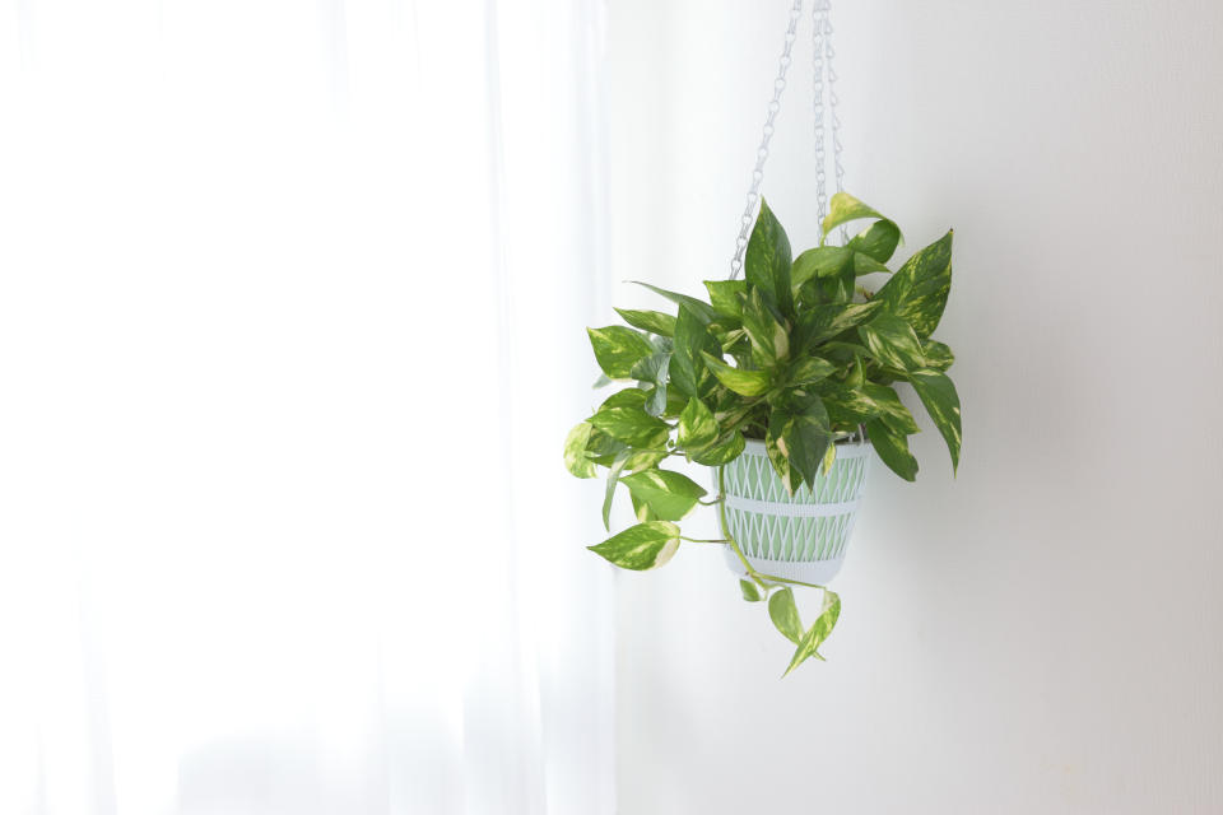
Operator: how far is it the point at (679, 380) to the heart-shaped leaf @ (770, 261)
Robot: 0.17 meters.
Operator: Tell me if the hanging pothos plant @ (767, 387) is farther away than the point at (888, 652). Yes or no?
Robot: No.
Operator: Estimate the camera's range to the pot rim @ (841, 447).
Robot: 1.30 meters.
